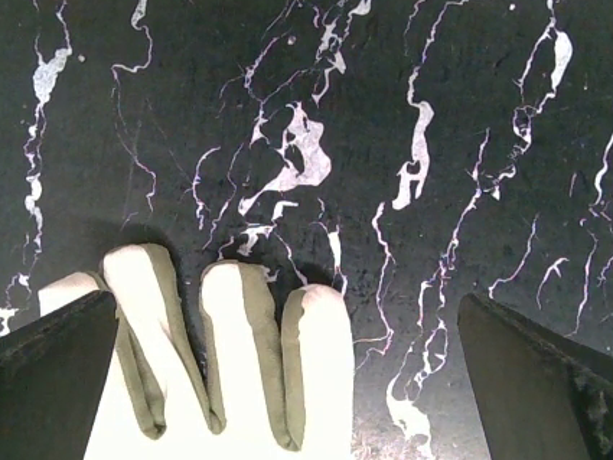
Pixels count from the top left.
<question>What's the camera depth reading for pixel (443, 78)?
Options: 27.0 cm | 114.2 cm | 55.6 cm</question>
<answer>27.0 cm</answer>
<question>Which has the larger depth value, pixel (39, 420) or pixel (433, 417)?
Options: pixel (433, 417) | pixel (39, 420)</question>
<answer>pixel (433, 417)</answer>
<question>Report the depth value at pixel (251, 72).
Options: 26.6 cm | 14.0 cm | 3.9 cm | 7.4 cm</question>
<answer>26.6 cm</answer>
